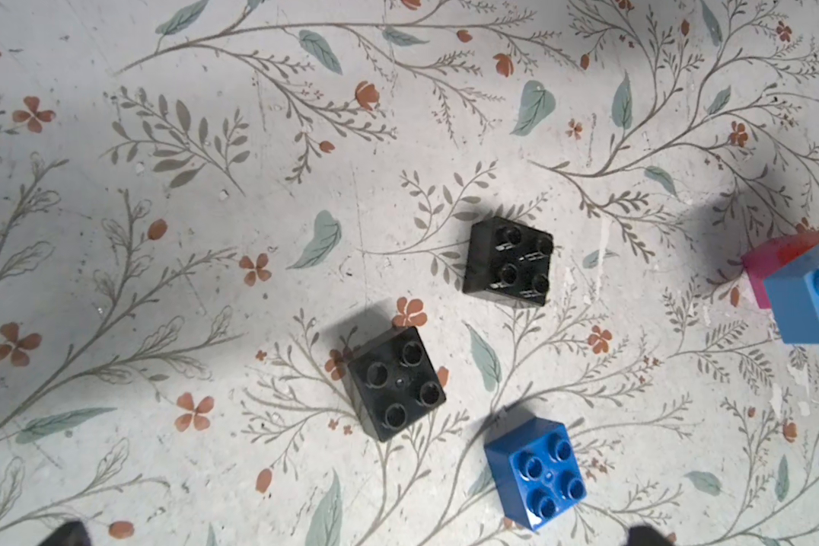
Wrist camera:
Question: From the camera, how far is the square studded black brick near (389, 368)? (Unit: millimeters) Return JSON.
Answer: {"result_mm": 195}

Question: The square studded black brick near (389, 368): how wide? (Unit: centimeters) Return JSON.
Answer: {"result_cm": 3.1}

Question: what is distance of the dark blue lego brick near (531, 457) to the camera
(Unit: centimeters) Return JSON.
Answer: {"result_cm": 20.9}

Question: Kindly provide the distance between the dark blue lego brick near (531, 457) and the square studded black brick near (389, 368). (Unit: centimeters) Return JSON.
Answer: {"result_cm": 7.0}

